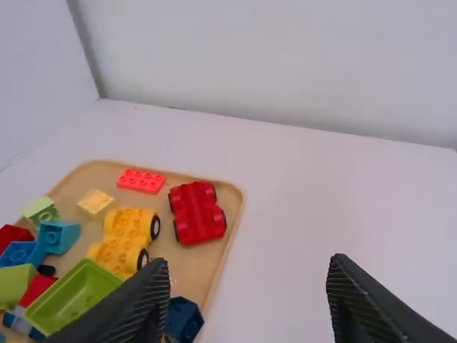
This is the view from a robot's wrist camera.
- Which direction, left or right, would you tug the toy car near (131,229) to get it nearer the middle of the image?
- Right
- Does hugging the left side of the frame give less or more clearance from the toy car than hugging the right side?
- Less
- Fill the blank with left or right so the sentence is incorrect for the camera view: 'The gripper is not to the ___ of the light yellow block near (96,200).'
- Right
